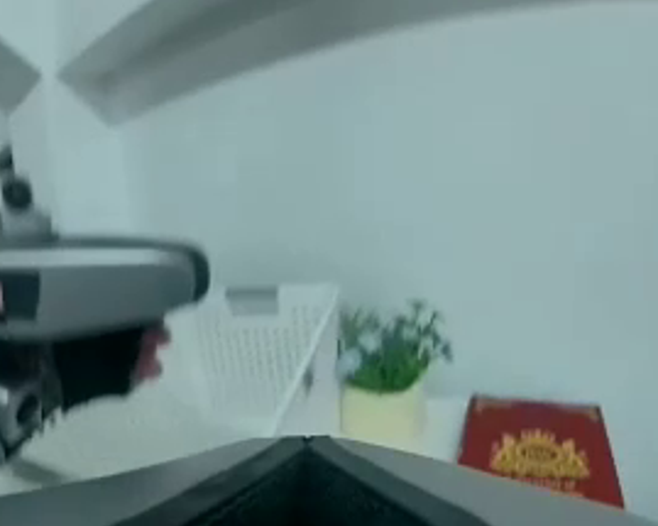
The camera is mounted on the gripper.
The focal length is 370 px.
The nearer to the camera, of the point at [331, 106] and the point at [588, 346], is the point at [588, 346].
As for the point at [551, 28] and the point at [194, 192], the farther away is the point at [194, 192].
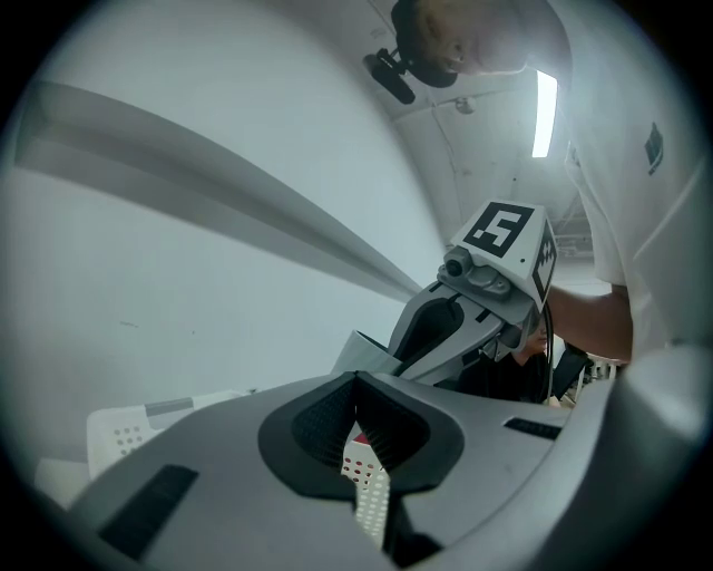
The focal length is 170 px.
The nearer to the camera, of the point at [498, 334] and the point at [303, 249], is the point at [498, 334].
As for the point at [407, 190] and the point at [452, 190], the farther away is the point at [452, 190].
